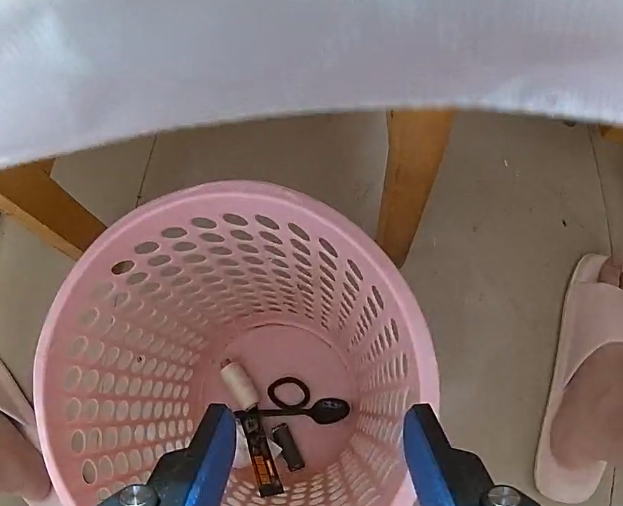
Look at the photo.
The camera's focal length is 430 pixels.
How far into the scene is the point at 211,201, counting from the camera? about 255 millimeters
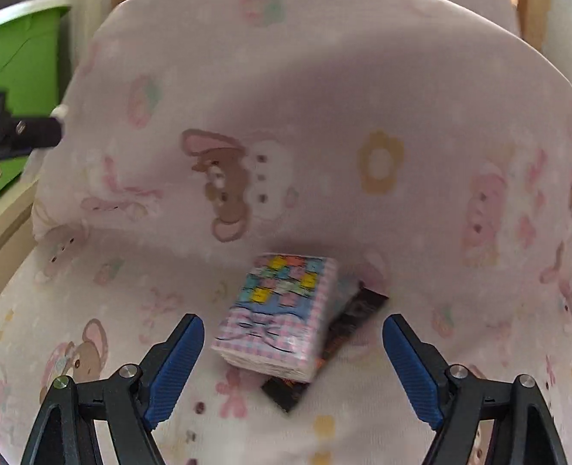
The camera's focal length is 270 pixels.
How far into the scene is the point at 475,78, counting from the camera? about 87 millimeters
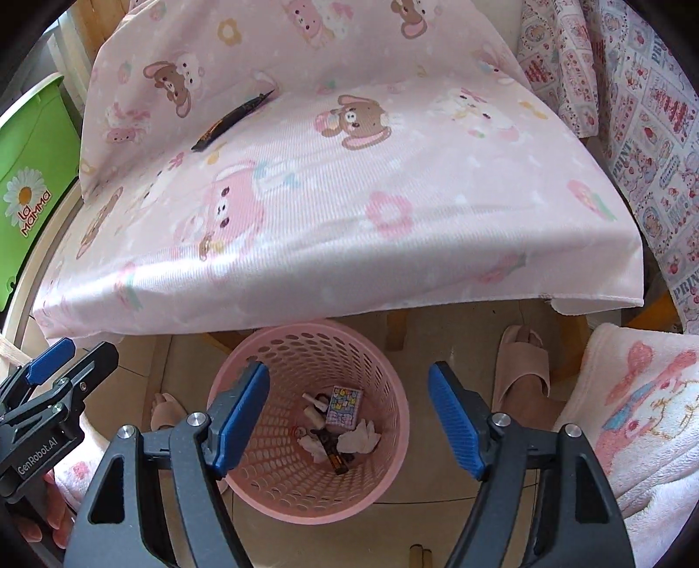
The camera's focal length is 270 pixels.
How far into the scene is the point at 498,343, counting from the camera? about 471 millimeters
